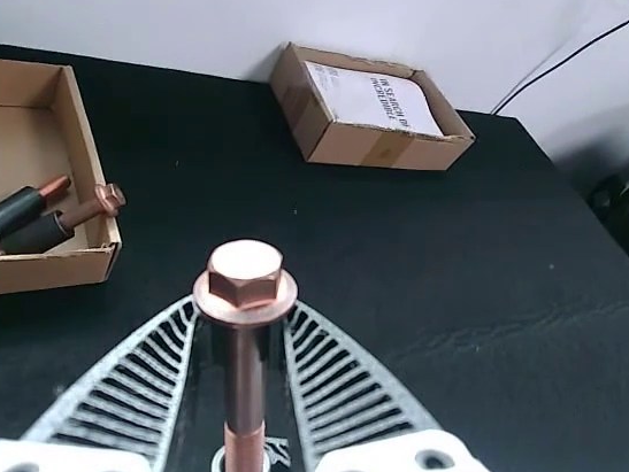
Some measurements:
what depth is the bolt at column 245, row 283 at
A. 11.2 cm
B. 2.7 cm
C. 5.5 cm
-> A. 11.2 cm
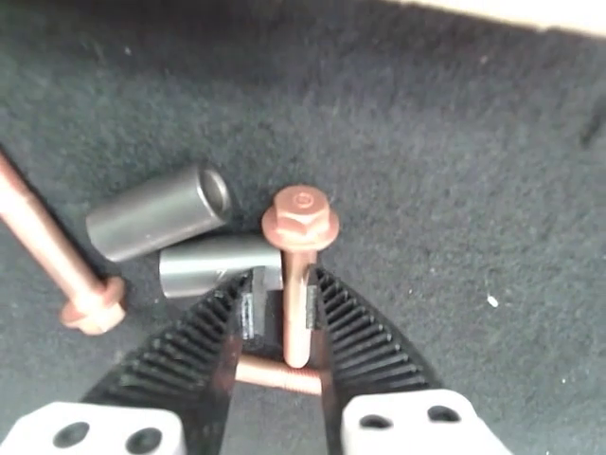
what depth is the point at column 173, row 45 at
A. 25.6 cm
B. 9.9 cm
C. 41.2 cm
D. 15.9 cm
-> B. 9.9 cm
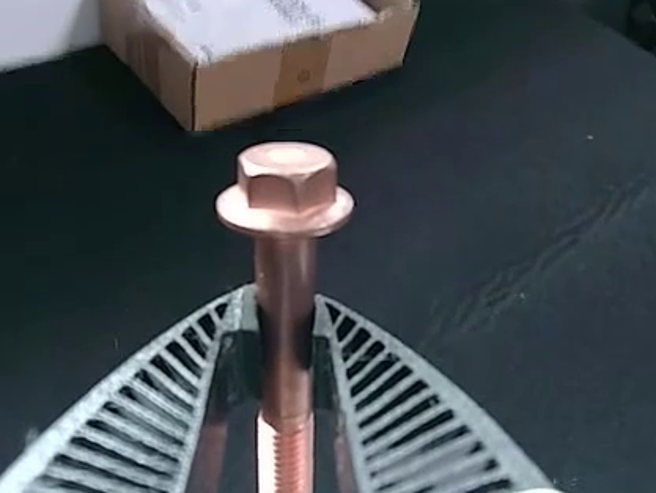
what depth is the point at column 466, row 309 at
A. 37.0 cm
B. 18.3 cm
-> A. 37.0 cm
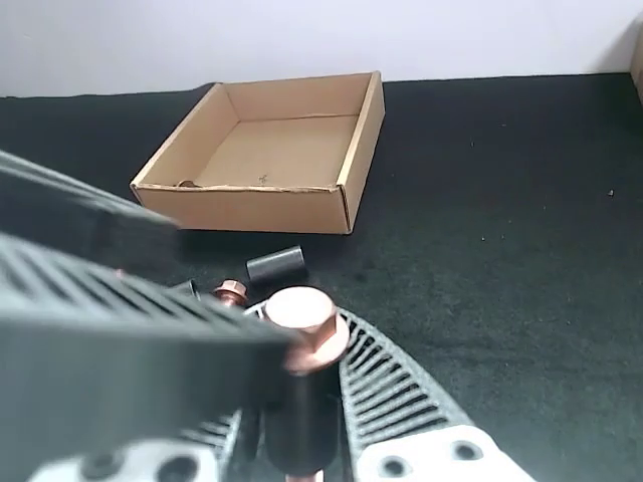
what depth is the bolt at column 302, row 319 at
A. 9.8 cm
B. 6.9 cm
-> A. 9.8 cm
